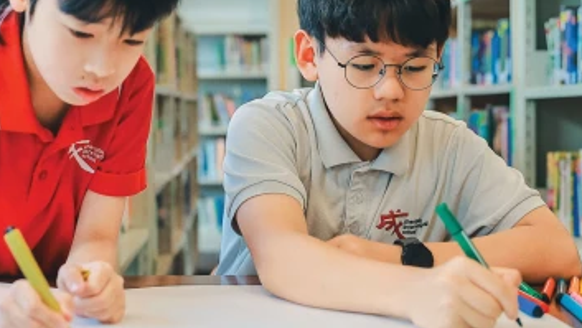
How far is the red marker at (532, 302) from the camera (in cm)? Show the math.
Edge pixels: (517, 295), (548, 311)
Actual span across the view ≈ 3.7 cm
Apparent span = √((548 − 517)² + (311 − 295)²) = 35 px
Focal length ≈ 820 px
Distance from the camera = focal length × actual span / apparent span = 820 × 3.7 / 35 = 86.7 cm
